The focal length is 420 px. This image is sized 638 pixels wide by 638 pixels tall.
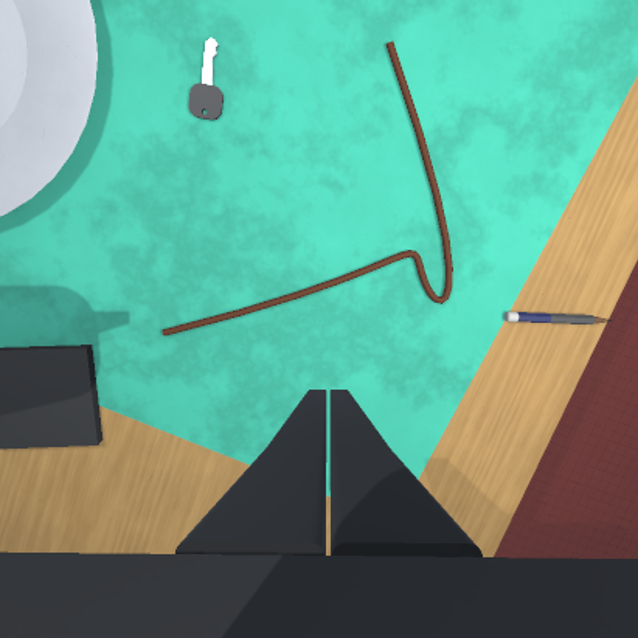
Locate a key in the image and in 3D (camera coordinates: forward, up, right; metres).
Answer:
[207, 90], at (0.283, 0.164, -0.080)

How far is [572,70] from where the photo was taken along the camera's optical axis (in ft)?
0.948

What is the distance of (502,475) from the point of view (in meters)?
0.376

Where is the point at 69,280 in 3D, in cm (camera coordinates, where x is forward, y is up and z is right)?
(31.9, 3.1, -19.2)

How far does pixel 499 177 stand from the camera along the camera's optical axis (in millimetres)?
308

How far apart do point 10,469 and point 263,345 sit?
23.6 cm

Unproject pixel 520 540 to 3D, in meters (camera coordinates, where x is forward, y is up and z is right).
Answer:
(1.174, -0.588, 0.541)

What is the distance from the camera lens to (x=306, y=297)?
0.328 meters

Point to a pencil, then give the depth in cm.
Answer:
[553, 319], 33.0 cm

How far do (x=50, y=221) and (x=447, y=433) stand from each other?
14.12 inches

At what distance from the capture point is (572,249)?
32.6 cm

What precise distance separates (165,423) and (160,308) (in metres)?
0.096

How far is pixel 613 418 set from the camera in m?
1.090

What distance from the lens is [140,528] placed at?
14.88 inches

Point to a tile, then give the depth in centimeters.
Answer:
(41, 396), 33.3 centimeters

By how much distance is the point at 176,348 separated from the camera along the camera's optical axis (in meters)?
0.335

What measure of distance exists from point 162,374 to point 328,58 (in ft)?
0.896
